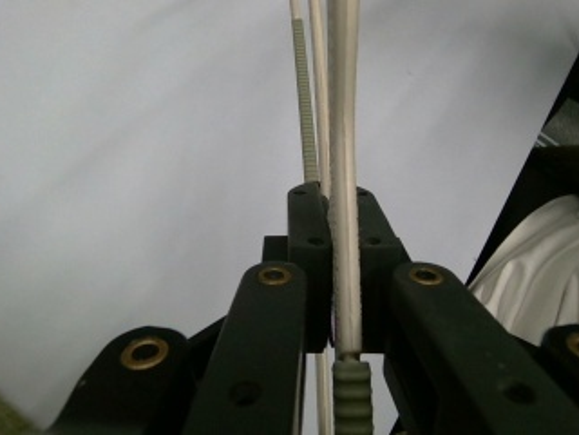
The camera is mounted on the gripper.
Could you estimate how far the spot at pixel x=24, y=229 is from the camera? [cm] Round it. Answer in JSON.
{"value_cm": 22}
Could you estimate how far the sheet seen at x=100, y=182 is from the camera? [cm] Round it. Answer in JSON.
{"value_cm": 24}
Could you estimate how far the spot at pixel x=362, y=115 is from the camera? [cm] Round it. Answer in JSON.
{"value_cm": 30}
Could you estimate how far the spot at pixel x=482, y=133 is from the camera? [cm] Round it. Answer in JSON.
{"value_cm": 32}
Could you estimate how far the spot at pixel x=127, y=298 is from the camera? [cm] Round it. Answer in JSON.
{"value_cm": 22}
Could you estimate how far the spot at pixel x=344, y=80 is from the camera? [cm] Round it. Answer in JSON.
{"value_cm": 8}
